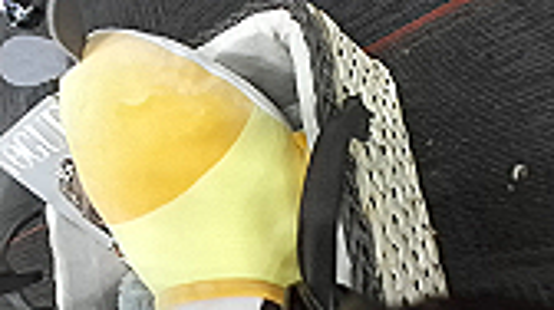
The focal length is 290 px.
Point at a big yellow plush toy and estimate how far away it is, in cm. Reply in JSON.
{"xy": [189, 156], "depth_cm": 16.0}
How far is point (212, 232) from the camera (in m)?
0.17
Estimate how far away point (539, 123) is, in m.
0.23
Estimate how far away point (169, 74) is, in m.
0.15
